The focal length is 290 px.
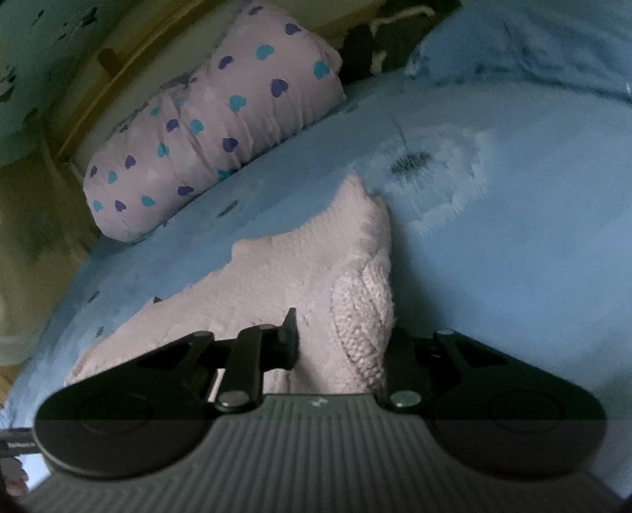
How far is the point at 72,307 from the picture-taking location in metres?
0.79

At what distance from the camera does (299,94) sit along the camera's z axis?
0.61 m

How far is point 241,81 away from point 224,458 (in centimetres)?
70.4

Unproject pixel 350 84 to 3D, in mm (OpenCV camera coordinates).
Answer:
(99, -556, 906)

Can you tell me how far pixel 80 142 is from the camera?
1.14 metres

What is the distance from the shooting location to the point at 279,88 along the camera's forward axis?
1.957 ft

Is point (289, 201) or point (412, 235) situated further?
point (289, 201)

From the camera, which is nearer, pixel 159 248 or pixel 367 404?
pixel 367 404

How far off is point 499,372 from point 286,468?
0.05 meters

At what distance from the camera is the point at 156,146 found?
0.66 meters

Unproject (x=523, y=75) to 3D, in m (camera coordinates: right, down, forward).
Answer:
(0.274, -0.230, 0.278)

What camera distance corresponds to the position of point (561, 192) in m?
0.14

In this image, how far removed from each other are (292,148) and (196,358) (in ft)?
1.96

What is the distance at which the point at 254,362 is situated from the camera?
0.232 ft

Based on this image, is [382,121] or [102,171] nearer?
[382,121]

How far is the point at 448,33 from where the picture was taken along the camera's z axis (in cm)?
41.3

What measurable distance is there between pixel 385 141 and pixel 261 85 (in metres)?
0.40
